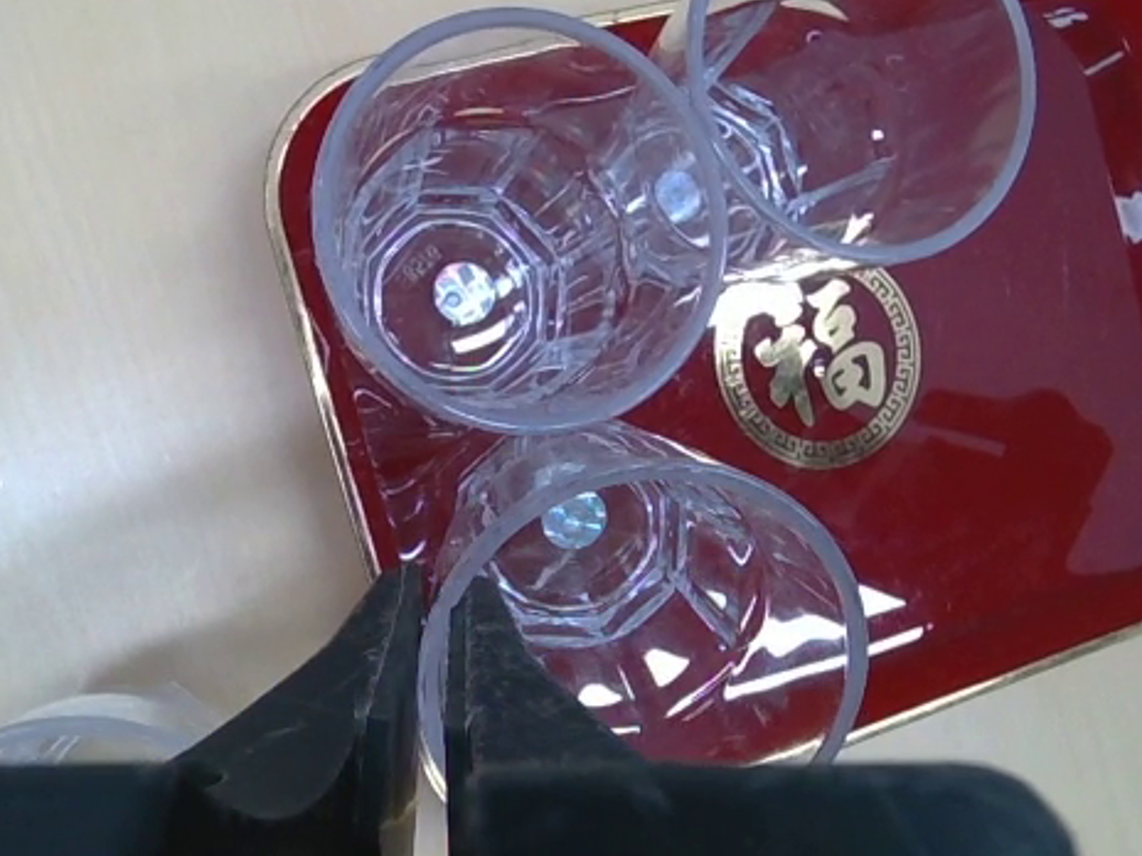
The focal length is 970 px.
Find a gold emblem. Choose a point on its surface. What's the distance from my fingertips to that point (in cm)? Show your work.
Where the fingertips would meet: at (438, 594), depth ≈ 14.9 cm
Gold emblem: at (818, 352), depth ≈ 23.0 cm
Ahead = object depth − fingertip depth = 23.0 − 14.9 = 8.1 cm
Right of the fingertips ≈ 8.8 cm
Down from the fingertips ≈ -4.9 cm
Distance = √(ahead² + right² + down²) = √(8.1² + 8.8² + (-4.9)²) = 12.9 cm
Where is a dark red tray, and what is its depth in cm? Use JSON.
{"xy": [1042, 493], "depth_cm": 24.3}
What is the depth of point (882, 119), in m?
0.189
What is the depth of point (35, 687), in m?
0.194
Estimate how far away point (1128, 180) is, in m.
0.248
